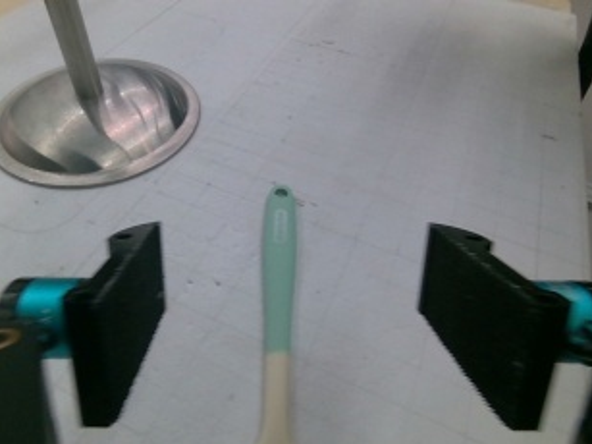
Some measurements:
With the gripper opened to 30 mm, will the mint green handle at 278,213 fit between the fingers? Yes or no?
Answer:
yes
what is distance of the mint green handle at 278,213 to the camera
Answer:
about 9.8 in
